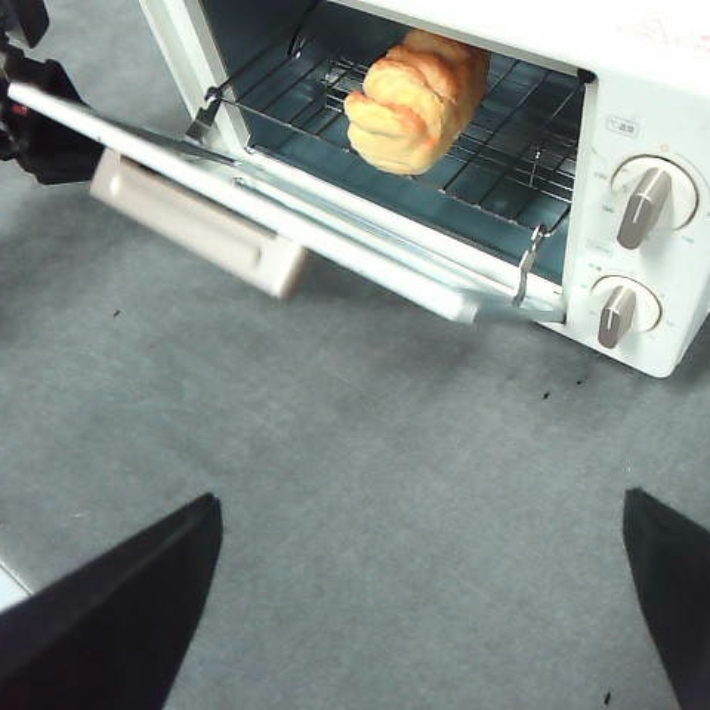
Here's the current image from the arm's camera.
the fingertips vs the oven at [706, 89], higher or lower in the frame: Lower
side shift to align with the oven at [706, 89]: Right 3.9in
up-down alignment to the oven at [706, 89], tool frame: Up 2.9in
